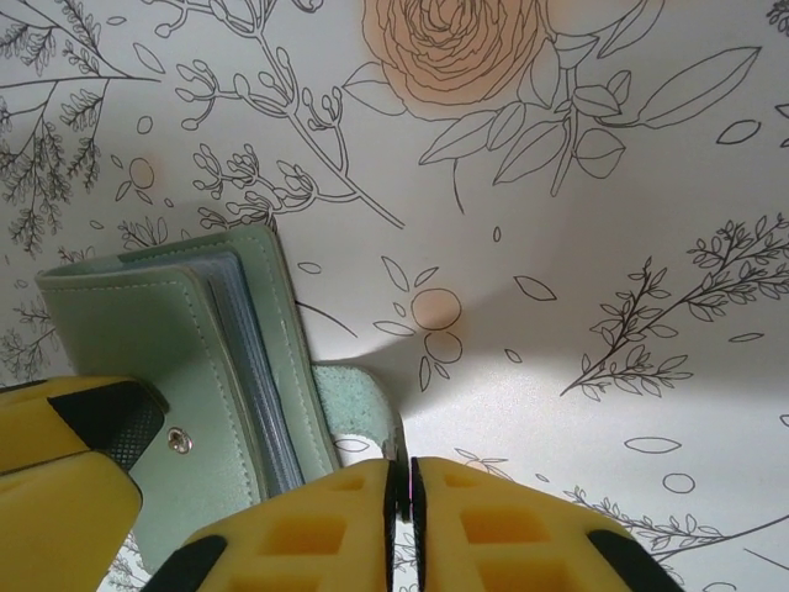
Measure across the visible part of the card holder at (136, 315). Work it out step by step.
Actual span ≈ 7.5 cm
Opposite edges: (176, 243), (269, 486)
Span in pixels = sqrt((269 - 176)^2 + (486 - 243)^2) = 260 px
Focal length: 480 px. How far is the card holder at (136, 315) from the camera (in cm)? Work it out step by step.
Distance from the camera = focal length * actual span / span in pixels = 480 * 7.5 / 260 = 13.8 cm
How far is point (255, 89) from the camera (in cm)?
11.8
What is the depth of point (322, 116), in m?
0.114
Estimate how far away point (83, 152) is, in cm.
14.4
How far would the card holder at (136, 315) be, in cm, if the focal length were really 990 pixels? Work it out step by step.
Distance from the camera = focal length * actual span / span in pixels = 990 * 7.5 / 260 = 28.6 cm
